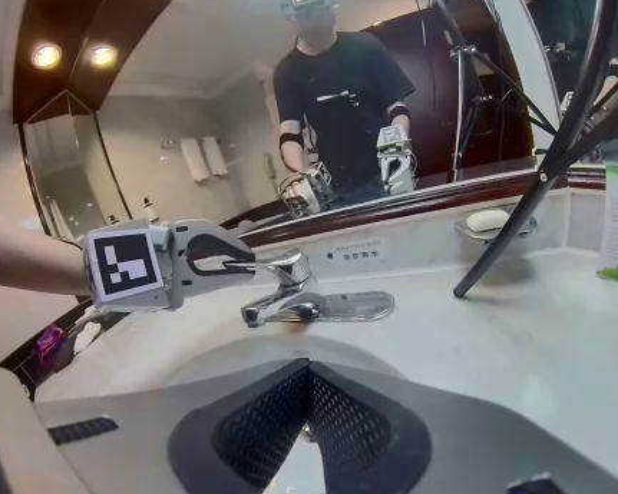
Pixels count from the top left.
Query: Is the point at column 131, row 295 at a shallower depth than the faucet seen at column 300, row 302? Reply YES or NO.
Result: YES
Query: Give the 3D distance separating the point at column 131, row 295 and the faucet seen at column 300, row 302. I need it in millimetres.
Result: Looks like 212mm.
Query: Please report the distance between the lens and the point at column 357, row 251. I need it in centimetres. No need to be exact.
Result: Roughly 38cm from the viewpoint.
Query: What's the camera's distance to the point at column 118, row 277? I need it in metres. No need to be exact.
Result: It's 0.16m away.
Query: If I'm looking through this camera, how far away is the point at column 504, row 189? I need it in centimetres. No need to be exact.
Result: Depth: 24cm.
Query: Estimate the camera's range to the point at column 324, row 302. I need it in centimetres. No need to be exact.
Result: 34cm, roughly.
